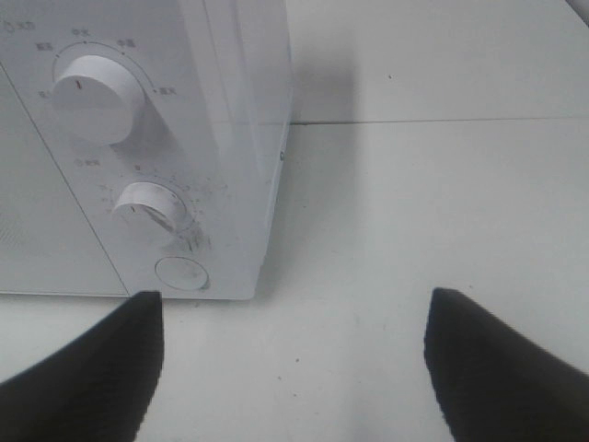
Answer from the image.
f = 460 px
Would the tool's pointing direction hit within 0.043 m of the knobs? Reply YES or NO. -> NO.
